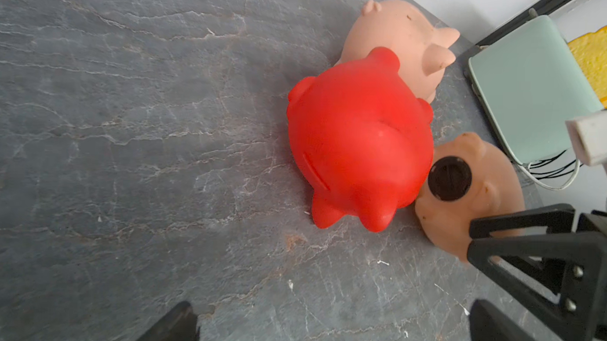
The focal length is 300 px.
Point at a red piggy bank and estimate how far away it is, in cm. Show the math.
Pixel: (359, 131)
Opposite edges: (341, 63), (390, 221)
Span in the image = √((390 - 341)² + (221 - 63)²) = 165 px
Actual span ≈ 10.6 cm
Distance = focal length × actual span / span in the image = 300 × 10.6 / 165 = 19.3 cm
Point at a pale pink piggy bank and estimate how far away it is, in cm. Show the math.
Pixel: (391, 25)
Opposite edges: (354, 23), (448, 65)
Span in the image = √((448 - 354)² + (65 - 23)²) = 103 px
Actual span ≈ 10.2 cm
Distance = focal length × actual span / span in the image = 300 × 10.2 / 103 = 29.7 cm
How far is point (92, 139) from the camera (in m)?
0.171
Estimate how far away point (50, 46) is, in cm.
17.6
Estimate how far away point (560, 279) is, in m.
0.225
